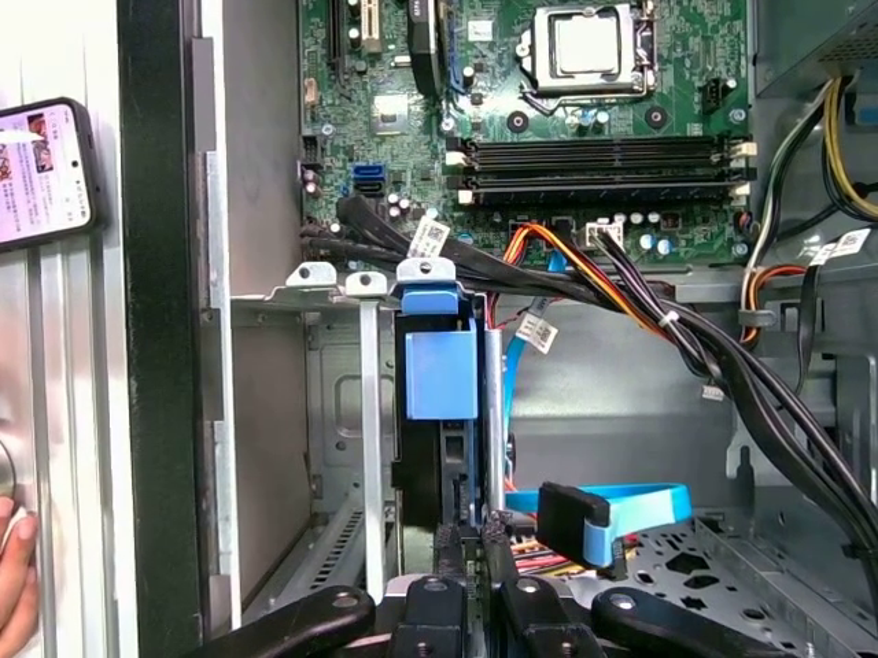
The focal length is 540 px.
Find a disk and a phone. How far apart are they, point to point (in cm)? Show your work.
Disk: pixel (442, 392), depth ≈ 16.1 cm
Phone: pixel (41, 172), depth ≈ 31.3 cm
Offset in the image plane ≈ 25.9 cm
Depth offset = 31.3 - 16.1 = 15.2 cm
Straight-line distance = √(offset in the image plane² + depth offset²) = √(25.9² + 15.2²) = 30.0 cm
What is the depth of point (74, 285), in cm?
32.8
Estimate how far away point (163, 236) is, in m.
0.146
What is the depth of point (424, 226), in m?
0.226
